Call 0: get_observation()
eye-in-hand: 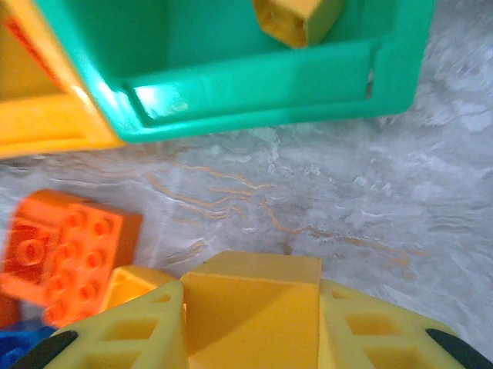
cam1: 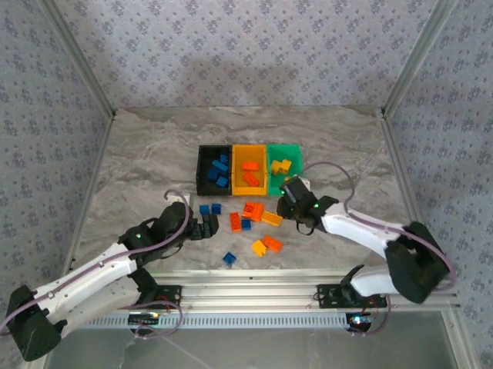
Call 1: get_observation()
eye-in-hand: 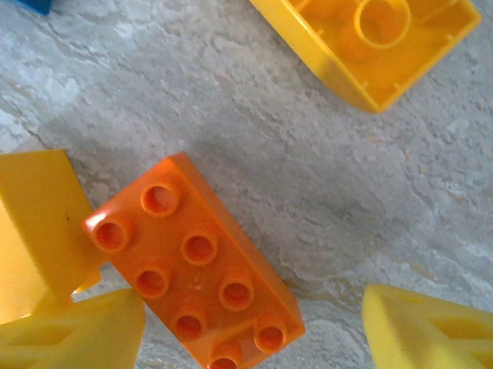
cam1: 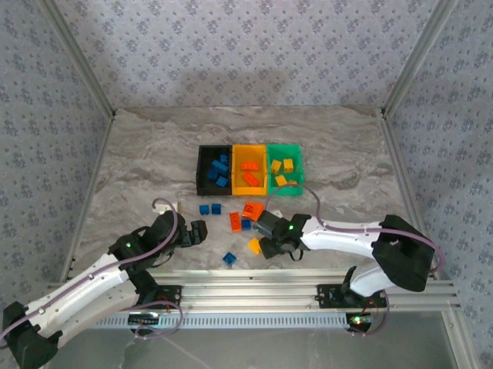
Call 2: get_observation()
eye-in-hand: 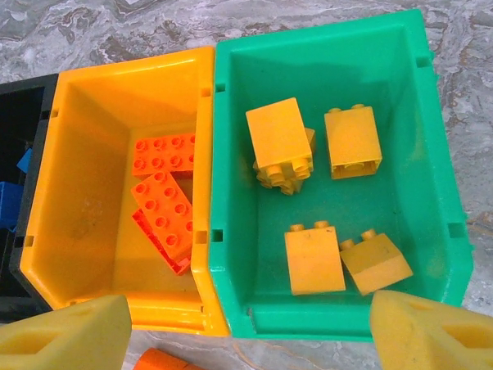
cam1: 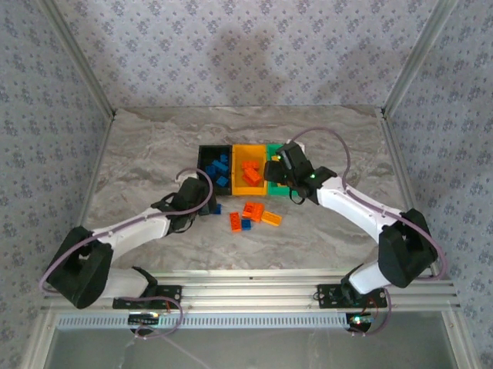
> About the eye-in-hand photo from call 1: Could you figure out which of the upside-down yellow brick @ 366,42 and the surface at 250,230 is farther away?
surface at 250,230
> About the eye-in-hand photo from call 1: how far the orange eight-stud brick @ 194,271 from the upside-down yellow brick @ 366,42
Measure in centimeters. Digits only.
7.2
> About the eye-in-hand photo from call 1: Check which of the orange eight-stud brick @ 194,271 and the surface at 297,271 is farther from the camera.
surface at 297,271
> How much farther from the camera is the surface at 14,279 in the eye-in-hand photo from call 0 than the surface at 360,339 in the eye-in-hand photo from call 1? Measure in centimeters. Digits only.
4.7
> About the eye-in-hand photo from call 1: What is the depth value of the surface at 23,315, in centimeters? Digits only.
7.7
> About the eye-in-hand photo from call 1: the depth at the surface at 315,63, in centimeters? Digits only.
8.3
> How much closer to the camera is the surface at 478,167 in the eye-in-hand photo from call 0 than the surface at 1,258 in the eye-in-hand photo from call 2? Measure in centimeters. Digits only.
16.4
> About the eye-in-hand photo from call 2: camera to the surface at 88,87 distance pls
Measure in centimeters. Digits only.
23.2
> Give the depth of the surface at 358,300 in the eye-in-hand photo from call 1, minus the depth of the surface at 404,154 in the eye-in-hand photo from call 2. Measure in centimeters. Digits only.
-8.7
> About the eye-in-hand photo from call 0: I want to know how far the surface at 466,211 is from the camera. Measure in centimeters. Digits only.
12.8
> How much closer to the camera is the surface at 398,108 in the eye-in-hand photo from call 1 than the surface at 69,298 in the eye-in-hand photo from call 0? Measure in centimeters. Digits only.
5.4
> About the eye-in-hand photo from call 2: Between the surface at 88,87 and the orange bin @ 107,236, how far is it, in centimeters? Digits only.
11.5
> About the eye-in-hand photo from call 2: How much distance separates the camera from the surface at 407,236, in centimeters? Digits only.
19.5
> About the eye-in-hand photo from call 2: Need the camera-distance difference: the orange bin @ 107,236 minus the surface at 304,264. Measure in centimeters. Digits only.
6.0
